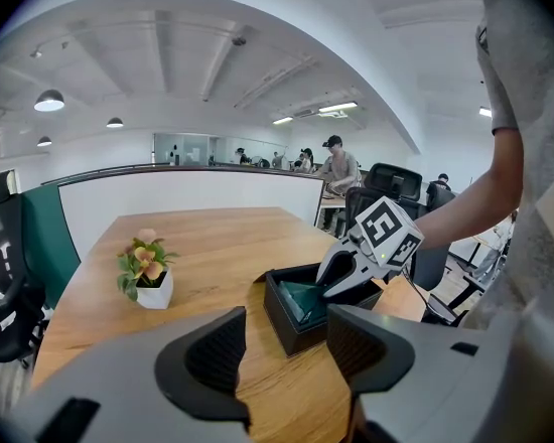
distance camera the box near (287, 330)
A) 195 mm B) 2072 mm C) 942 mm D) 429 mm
A
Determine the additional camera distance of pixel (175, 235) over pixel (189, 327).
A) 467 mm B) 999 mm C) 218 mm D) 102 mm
A
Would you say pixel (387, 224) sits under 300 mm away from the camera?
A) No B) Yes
B
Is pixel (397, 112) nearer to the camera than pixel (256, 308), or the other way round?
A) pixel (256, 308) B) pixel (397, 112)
A
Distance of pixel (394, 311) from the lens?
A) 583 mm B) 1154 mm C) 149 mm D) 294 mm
D
